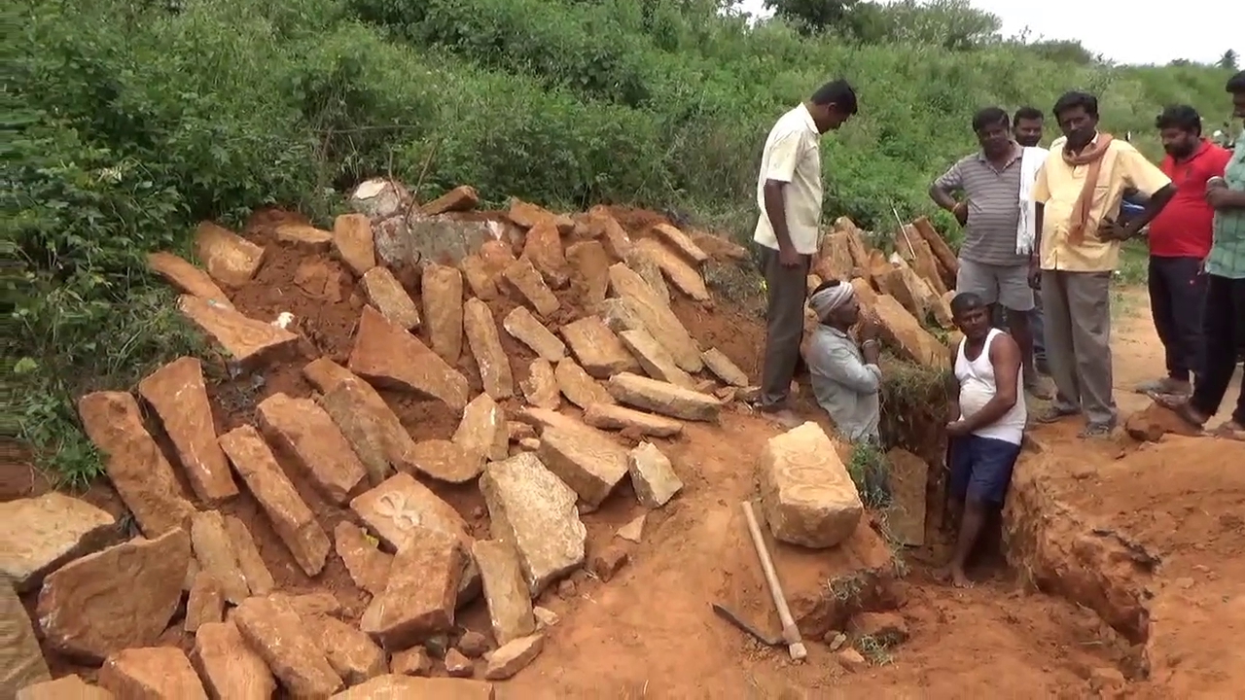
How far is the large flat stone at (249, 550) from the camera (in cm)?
395.1
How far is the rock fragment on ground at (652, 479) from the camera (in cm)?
433.6
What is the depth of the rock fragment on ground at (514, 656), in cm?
355.1
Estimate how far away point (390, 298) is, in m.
5.090
